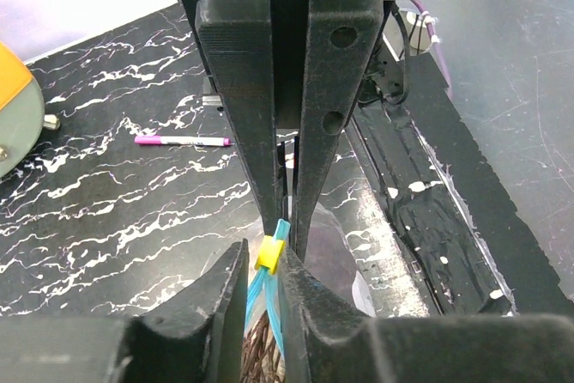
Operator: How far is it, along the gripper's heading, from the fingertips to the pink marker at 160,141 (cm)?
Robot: 33 centimetres.
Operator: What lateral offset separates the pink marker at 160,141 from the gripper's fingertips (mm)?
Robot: 151 millimetres to the left.
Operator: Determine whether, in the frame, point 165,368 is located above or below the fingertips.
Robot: Below.
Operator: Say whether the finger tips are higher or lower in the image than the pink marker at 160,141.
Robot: Lower.
